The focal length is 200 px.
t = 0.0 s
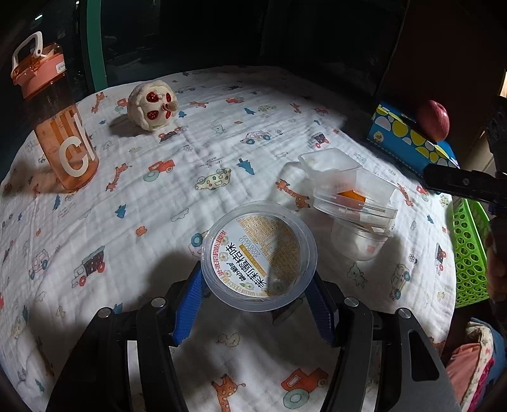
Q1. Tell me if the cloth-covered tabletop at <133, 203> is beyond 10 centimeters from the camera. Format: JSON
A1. {"answer": true}

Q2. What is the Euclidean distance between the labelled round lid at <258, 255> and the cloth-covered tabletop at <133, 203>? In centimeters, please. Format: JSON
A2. {"answer_cm": 16.5}

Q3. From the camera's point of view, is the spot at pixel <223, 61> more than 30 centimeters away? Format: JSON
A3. {"answer": true}

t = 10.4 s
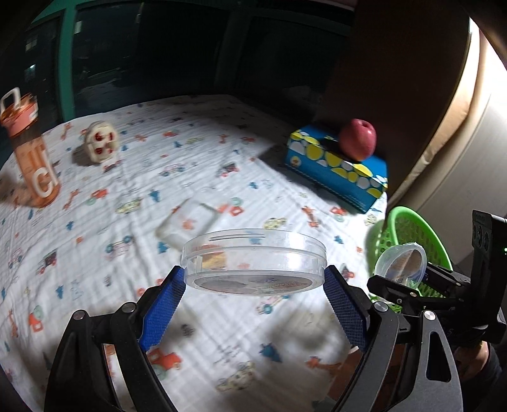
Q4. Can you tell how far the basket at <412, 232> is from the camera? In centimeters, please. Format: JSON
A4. {"answer_cm": 37.1}

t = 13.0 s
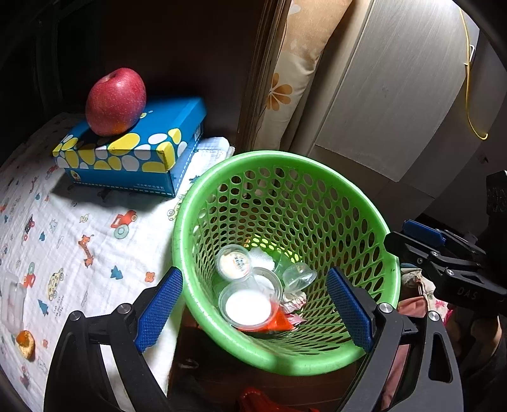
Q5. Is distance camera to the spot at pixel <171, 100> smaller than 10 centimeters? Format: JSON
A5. {"answer": false}

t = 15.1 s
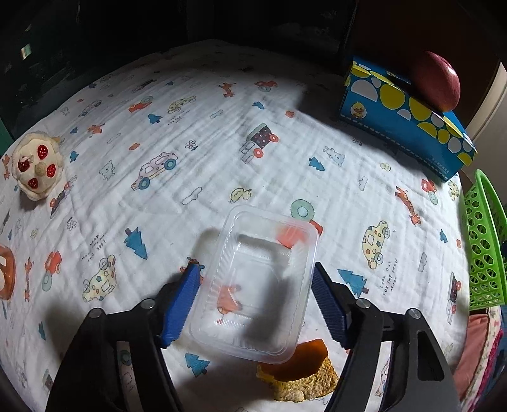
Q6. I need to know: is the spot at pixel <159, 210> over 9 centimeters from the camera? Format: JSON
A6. {"answer": true}

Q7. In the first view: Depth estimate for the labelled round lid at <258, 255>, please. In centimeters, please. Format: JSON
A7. {"answer_cm": 11.8}

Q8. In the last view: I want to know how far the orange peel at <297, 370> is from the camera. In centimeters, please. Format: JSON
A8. {"answer_cm": 8.4}

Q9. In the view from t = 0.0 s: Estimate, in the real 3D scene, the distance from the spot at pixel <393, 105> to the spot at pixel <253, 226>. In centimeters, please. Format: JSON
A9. {"answer_cm": 48.0}

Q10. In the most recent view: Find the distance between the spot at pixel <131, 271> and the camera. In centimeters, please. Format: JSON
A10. {"answer_cm": 12.2}

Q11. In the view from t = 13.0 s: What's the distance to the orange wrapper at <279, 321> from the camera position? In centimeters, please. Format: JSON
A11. {"answer_cm": 27.3}

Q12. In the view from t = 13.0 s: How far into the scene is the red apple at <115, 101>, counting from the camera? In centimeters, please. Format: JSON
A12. {"answer_cm": 14.8}

